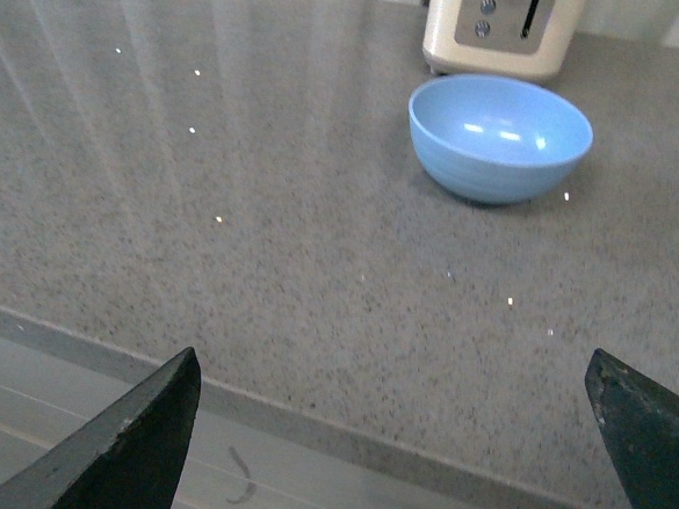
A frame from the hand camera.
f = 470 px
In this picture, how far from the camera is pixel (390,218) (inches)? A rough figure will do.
Maybe 14 in.

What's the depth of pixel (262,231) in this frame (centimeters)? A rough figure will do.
Looks like 33 cm.

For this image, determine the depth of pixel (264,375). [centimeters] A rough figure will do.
Depth: 25 cm.

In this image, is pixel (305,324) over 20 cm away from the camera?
yep

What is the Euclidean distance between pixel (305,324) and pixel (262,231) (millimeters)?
About 89 mm apart.

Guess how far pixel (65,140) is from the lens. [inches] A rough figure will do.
Somewhere near 16 in.

